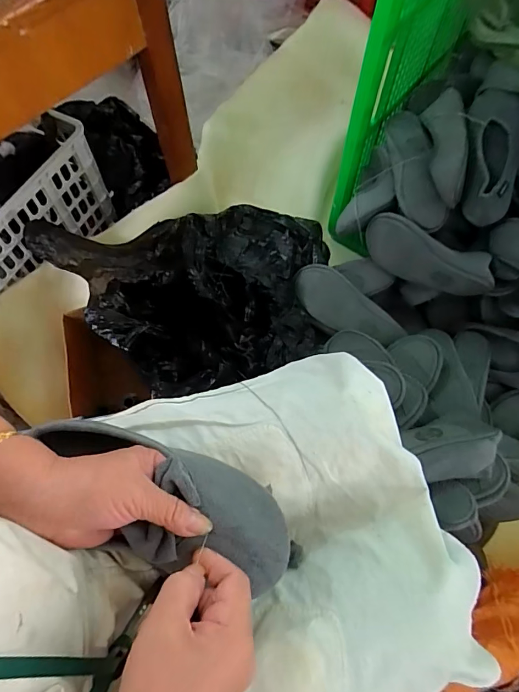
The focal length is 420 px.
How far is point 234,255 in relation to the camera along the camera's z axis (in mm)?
801

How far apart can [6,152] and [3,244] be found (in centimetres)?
19.0

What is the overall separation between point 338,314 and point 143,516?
0.58 meters

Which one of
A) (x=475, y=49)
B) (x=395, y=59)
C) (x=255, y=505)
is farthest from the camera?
(x=475, y=49)

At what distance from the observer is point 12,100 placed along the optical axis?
0.51 metres

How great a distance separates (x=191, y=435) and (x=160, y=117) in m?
0.59

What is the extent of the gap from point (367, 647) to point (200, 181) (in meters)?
0.81

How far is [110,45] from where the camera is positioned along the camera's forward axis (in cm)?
54.7

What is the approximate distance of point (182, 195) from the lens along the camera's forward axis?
811 millimetres

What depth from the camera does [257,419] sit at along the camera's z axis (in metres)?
0.38

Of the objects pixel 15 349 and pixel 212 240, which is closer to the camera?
pixel 212 240

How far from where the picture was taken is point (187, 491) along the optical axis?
296 millimetres

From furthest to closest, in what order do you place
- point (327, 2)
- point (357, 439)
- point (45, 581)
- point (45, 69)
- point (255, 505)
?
point (327, 2), point (45, 69), point (357, 439), point (255, 505), point (45, 581)

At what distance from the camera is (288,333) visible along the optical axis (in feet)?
2.47

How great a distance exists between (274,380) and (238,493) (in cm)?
15.6

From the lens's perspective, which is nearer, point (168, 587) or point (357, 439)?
point (168, 587)

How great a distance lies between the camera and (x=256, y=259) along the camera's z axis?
2.577 feet

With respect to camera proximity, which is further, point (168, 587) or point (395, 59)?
point (395, 59)

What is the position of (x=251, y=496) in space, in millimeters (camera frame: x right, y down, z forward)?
(-6, 119, 316)

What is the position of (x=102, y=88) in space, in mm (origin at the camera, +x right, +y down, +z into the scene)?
(-400, -645, 1113)

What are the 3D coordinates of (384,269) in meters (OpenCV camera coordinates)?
(0.236, -0.140, 0.809)

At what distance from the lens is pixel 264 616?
12.65 inches

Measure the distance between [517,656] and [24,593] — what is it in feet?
1.88
